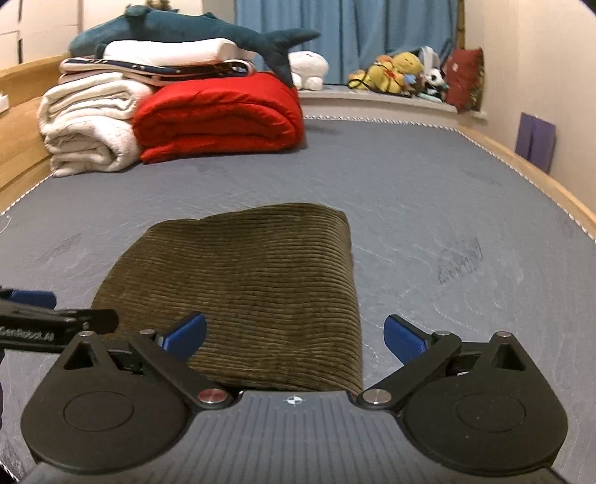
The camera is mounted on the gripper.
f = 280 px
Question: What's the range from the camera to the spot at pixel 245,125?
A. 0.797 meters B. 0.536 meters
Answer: A

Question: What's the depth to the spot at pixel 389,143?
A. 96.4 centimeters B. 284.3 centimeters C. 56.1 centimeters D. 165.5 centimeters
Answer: A

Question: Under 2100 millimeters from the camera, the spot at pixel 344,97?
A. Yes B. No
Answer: A

